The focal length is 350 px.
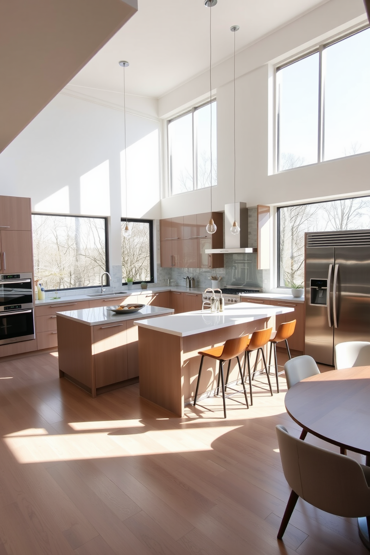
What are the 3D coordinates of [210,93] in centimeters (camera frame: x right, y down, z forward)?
(48, -339, 652)

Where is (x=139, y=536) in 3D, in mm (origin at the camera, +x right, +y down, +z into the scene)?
(-256, 1453, 1979)

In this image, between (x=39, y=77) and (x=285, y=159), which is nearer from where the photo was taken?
(x=39, y=77)

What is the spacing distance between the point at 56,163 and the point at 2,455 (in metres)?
4.86

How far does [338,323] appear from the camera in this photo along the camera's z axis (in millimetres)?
4586

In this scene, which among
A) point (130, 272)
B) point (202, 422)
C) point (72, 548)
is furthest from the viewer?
point (130, 272)

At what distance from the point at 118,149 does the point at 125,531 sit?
656cm

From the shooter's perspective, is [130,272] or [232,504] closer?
[232,504]

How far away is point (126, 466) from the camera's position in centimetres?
265

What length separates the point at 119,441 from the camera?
9.88 ft

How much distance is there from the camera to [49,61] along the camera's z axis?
1.31m

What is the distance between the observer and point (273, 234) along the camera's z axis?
5.99 meters

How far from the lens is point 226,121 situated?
641 cm

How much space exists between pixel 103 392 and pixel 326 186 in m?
4.04

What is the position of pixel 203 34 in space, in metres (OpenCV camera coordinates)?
(0.28, -3.70, 5.37)

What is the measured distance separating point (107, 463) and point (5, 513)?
2.40ft

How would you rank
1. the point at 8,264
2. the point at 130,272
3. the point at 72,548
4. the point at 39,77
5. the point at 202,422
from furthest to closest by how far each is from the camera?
the point at 130,272 > the point at 8,264 > the point at 202,422 > the point at 72,548 > the point at 39,77

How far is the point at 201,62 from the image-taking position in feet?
20.7

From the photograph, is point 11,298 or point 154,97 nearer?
point 11,298

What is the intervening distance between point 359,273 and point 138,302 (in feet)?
12.7

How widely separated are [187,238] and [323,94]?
336 cm

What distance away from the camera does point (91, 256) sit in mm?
6840

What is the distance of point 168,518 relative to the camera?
2.11m
